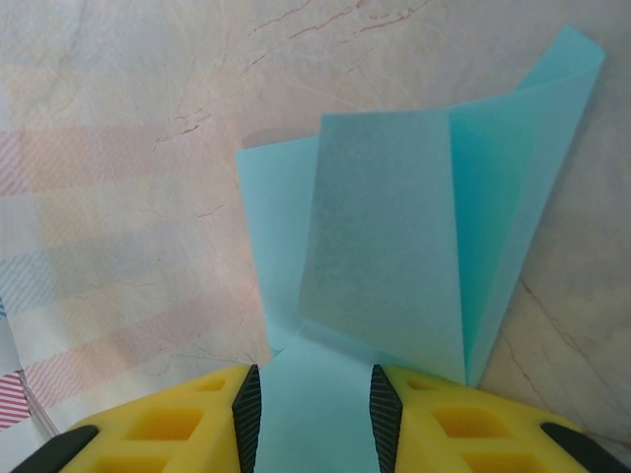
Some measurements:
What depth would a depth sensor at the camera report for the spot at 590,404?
0.064 m
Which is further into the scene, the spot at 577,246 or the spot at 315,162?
the spot at 315,162
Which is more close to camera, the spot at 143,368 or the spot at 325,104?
the spot at 325,104
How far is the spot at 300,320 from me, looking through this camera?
0.108 m
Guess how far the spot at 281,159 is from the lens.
0.097 m
